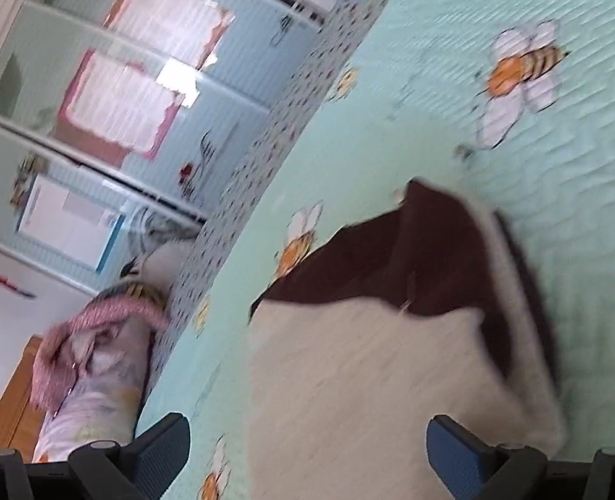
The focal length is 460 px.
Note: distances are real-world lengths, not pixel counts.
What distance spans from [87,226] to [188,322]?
1.667m

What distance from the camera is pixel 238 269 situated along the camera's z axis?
34.56 inches

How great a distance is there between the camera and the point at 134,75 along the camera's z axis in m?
2.204

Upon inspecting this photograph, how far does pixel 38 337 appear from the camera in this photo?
183.5cm

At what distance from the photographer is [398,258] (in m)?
0.255

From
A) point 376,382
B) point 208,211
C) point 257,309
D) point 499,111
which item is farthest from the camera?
point 208,211

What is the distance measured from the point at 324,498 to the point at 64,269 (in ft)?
9.055

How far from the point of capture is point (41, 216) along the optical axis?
7.849 ft

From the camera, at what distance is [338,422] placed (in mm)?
241

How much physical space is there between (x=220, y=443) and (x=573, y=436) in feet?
1.588

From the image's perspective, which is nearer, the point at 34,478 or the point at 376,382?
the point at 34,478

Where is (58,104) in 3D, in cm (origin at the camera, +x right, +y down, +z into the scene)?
(-134.2, -83.3, 217.3)

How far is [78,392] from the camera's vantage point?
45.76 inches

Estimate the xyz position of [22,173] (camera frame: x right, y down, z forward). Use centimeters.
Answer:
(-162.5, -48.9, 227.2)

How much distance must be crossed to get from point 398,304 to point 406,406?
0.213 feet

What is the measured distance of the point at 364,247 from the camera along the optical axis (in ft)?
0.981

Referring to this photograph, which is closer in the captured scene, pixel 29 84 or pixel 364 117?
pixel 364 117

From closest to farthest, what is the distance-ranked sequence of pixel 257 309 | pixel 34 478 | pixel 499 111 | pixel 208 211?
pixel 34 478, pixel 499 111, pixel 257 309, pixel 208 211

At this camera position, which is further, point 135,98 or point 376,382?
point 135,98

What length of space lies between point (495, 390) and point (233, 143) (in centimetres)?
242.5

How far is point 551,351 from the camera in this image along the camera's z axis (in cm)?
19.3

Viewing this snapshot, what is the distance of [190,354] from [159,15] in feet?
6.385

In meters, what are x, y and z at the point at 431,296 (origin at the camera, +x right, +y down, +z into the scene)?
(0.059, 0.021, 0.213)
